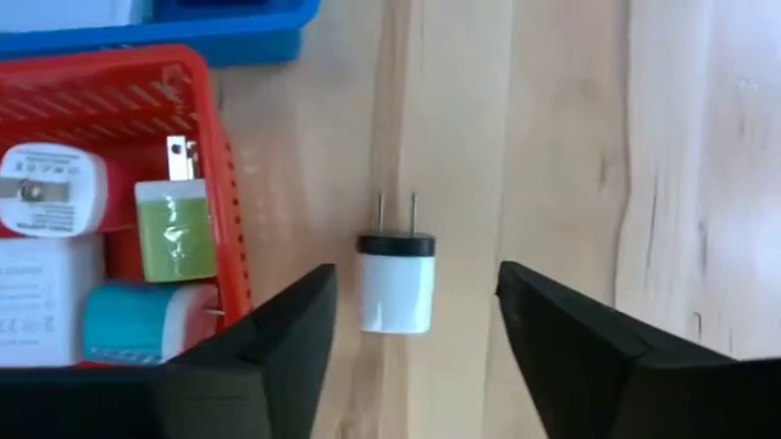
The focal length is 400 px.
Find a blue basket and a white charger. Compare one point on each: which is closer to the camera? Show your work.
Blue basket: pixel (245, 35), depth ≈ 11.4 cm
White charger: pixel (397, 254), depth ≈ 14.1 cm
Depths: 11.4 < 14.1
Closer: blue basket
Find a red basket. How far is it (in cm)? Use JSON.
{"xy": [101, 101], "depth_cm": 12.6}
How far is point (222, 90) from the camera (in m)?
0.166
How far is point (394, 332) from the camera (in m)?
0.144
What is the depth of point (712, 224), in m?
0.177
